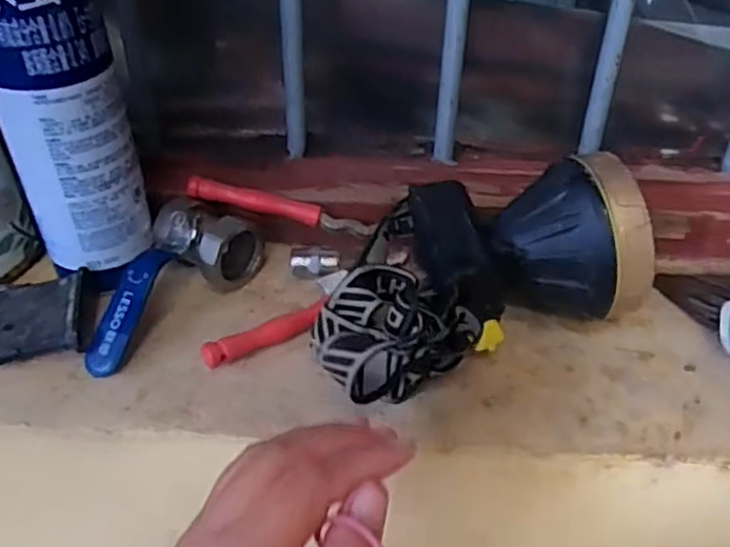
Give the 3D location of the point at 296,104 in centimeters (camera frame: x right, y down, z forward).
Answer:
(-4.6, -11.6, 48.4)

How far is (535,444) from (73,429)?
0.786 feet

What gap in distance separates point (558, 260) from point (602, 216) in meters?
0.033

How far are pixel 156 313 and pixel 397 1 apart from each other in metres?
0.308

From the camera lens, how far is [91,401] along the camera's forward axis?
1.276 ft

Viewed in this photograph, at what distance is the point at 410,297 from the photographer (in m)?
0.357

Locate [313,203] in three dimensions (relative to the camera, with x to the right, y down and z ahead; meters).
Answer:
(-0.034, -0.047, 0.477)

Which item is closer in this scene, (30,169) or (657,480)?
(657,480)

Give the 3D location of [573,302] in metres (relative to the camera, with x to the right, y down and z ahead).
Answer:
(0.122, 0.017, 0.402)

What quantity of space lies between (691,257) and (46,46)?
419mm

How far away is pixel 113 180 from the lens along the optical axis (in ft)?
1.369

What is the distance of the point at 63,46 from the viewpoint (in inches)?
14.28

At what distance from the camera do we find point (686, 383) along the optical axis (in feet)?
1.279

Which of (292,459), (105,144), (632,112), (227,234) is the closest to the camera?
(292,459)

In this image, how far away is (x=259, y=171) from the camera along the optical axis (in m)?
0.508

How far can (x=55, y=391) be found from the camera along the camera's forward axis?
39.2 cm

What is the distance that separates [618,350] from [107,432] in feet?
0.954

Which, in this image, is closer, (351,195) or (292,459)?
(292,459)

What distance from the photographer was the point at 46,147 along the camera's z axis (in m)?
0.391

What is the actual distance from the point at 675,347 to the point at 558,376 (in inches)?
3.17

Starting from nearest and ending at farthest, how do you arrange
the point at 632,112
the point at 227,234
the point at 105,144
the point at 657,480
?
the point at 657,480
the point at 105,144
the point at 227,234
the point at 632,112

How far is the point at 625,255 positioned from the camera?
0.373 meters
